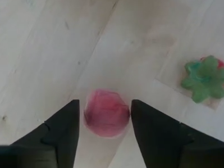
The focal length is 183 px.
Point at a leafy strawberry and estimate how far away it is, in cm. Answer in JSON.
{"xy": [206, 78], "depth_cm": 10.9}
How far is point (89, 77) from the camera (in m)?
0.129
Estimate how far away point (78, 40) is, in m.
0.130
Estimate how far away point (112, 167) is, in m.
0.127
